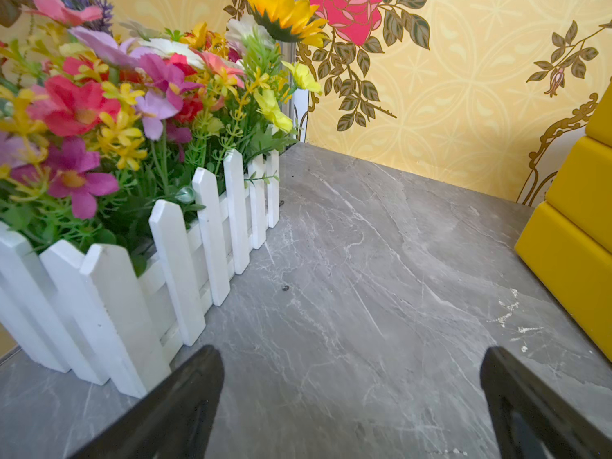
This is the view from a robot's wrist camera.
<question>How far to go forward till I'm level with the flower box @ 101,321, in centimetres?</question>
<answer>about 3.4 centimetres</answer>
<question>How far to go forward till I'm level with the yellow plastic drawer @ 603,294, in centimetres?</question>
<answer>about 12.7 centimetres</answer>
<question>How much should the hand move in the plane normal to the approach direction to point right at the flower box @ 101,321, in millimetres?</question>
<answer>left by 121 millimetres and down by 20 millimetres</answer>
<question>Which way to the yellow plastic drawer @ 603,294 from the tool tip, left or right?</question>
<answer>right</answer>
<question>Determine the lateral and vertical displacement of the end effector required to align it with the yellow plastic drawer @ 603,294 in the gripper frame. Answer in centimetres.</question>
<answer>right by 23.4 centimetres and down by 9.2 centimetres</answer>
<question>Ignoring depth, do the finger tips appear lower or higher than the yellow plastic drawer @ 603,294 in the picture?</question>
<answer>lower</answer>
